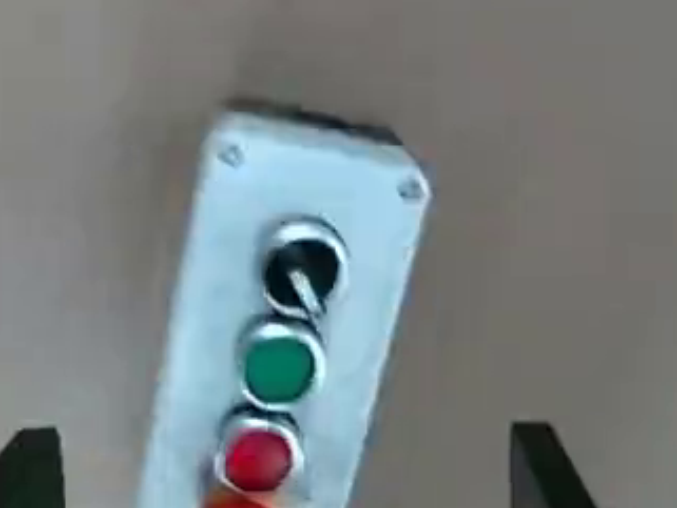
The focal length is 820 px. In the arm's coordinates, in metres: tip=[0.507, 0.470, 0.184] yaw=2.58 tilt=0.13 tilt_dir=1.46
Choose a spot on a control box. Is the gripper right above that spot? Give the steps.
Control box: at (308, 203)
Spot straight below the gripper: (292, 257)
Offset right in the image: about 0.005 m
Offset up in the image: about 0.014 m
Image right, in the arm's axes = (cos(yaw), sin(yaw)) = (cos(2.58), sin(2.58)) = (-0.846, 0.533)
Image up, in the arm's axes = (-sin(yaw), cos(yaw)) = (-0.533, -0.846)
Move = offset right * image right + offset up * image up = 0.005 * (-0.846, 0.533) + 0.014 * (-0.533, -0.846) = (-0.012, -0.009) m
Goal = tip + move = (0.507, 0.470) + (-0.012, -0.009) = (0.495, 0.461) m
Length of the move = sqrt((-0.012)^2 + (-0.009)^2) = 0.015 m
Lined up (within 0.02 m)? 0.015 < 0.02, so yes
